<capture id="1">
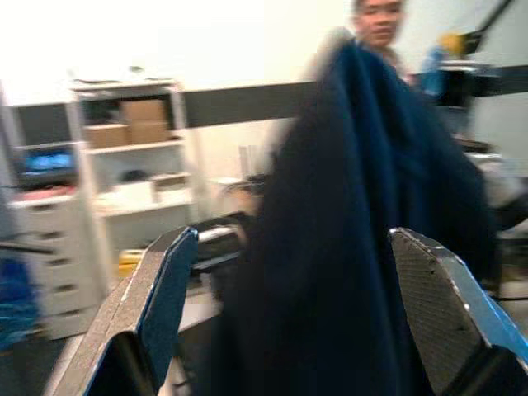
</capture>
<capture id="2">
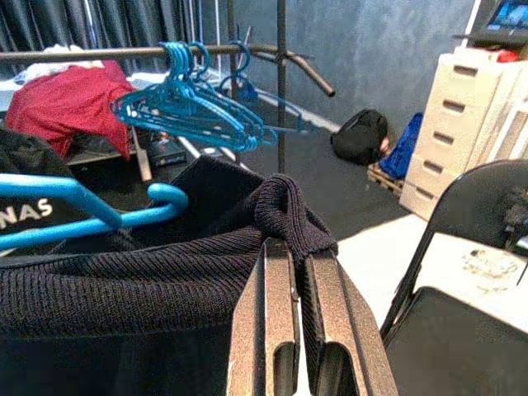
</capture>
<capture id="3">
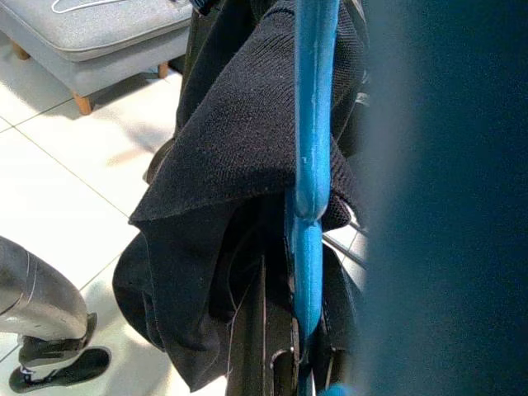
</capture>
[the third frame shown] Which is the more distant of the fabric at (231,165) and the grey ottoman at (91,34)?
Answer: grey ottoman
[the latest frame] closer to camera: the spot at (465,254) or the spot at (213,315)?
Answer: spot at (465,254)
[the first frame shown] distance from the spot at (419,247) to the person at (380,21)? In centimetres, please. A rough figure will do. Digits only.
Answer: 107
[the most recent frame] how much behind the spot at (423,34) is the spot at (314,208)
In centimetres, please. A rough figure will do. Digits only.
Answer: 2
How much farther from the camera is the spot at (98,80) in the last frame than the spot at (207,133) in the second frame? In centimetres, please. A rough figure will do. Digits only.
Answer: 30
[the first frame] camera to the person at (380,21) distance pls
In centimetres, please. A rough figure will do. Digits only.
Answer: 98
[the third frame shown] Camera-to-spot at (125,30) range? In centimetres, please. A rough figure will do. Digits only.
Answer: 88
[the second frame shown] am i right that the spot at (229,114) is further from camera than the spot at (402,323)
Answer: Nope.
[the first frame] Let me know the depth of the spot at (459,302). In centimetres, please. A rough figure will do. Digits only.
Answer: 7
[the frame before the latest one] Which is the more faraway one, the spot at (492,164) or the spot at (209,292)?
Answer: spot at (492,164)
